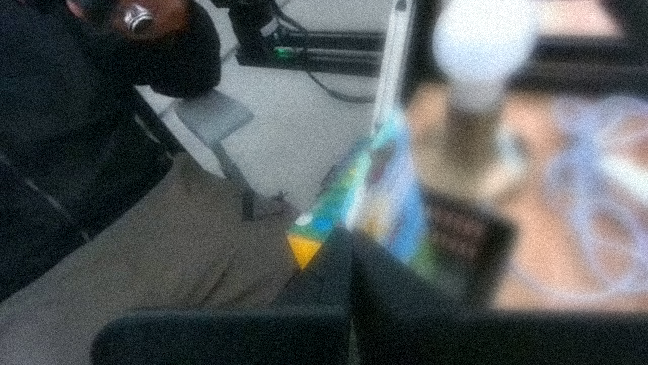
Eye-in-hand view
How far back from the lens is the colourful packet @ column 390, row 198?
About 14.1 centimetres.

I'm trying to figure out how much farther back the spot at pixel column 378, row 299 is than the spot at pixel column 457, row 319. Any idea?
About 2.9 centimetres.

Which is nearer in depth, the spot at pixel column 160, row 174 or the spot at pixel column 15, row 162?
The spot at pixel column 15, row 162.

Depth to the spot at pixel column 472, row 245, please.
About 22.6 centimetres.

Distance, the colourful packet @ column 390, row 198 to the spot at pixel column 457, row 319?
About 10.6 centimetres.

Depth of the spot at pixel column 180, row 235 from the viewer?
About 57.0 centimetres.

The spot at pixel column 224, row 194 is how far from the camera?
About 61.6 centimetres.

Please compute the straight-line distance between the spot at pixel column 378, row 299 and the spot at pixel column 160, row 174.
About 69.4 centimetres.

